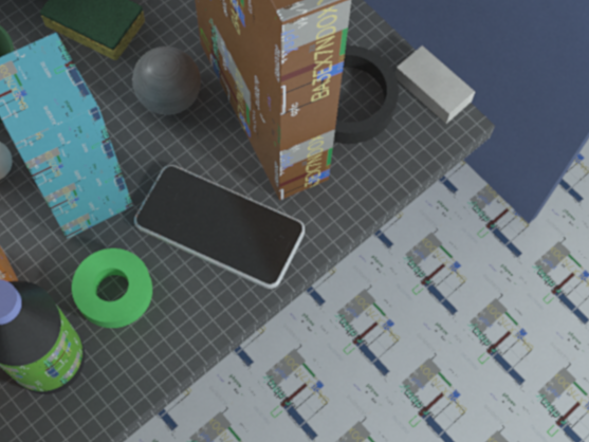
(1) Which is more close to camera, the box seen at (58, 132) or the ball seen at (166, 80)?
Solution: The box
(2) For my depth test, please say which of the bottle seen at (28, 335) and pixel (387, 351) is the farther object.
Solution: Pixel (387, 351)
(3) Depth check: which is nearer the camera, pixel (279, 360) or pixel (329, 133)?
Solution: Pixel (329, 133)
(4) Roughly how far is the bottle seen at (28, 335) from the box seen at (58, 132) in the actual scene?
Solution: 15.6 cm
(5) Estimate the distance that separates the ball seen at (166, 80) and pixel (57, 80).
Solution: 17.0 cm
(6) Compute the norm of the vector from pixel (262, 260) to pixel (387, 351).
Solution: 78.2 cm
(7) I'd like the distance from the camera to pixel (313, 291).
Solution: 167.2 cm
